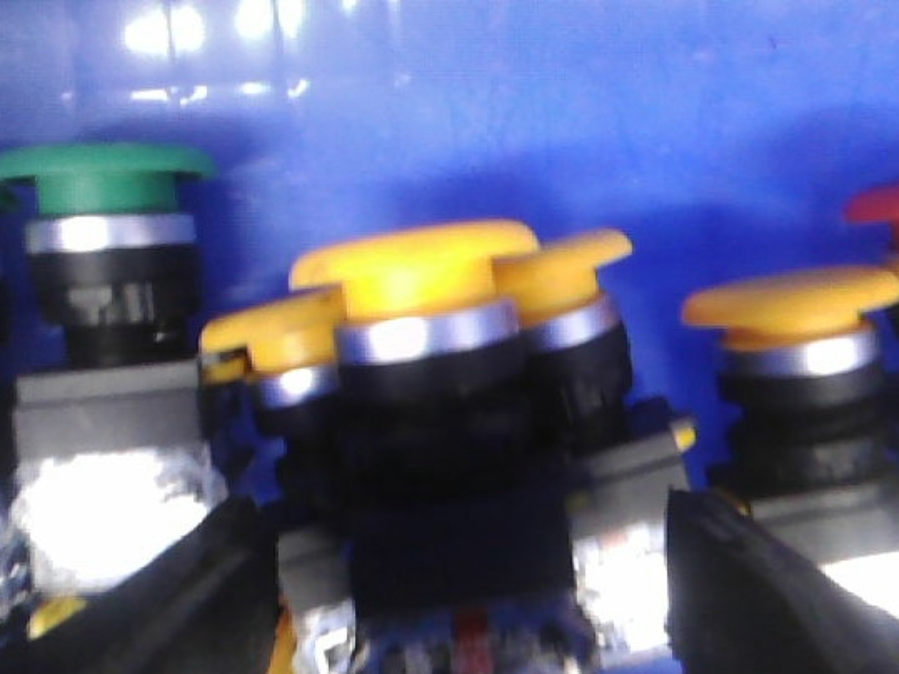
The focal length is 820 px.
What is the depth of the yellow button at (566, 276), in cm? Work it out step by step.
Actual size ≈ 1.2 cm
Edges: (557, 242), (575, 307)
Size in pixels = √((575 − 557)² + (307 − 242)²) = 67 px
Distance from the camera = focal length × actual size ÷ size in pixels = 820 × 1.2 ÷ 67 = 14.7 cm
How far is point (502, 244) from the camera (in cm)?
11.8
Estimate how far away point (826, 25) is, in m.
0.169
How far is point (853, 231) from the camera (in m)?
0.173
